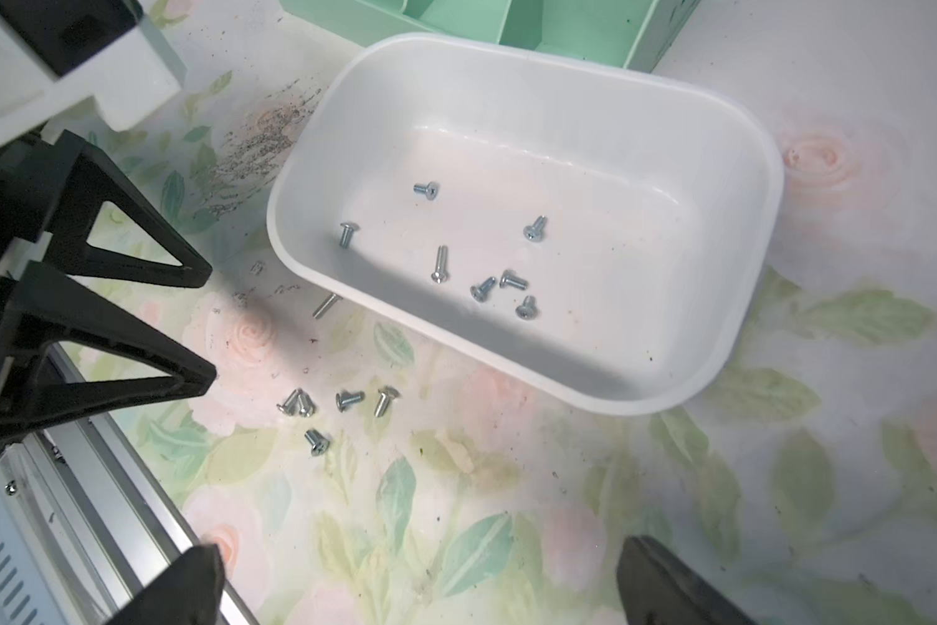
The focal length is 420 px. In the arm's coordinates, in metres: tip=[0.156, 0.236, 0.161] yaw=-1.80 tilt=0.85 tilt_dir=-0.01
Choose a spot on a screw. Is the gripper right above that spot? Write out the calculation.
Screw: pixel (442, 251)
Where the gripper would land: (474, 513)
Gap right in the image ≈ -0.014 m
Gap up in the image ≈ 0.153 m
Image right, in the arm's axes = (cos(yaw), sin(yaw)) = (cos(-1.80), sin(-1.80)) = (-0.227, -0.974)
Image up, in the arm's axes = (-sin(yaw), cos(yaw)) = (0.974, -0.227)
Move = gap right * image right + gap up * image up = -0.014 * (-0.227, -0.974) + 0.153 * (0.974, -0.227) = (0.152, -0.021) m
Goal = tip + move = (0.156, 0.236) + (0.152, -0.021) = (0.308, 0.215) m
Distance to move = sqrt(0.152^2 + (-0.021)^2) = 0.153 m
Lined up (within 0.02 m)? 0.153 >= 0.02, so no
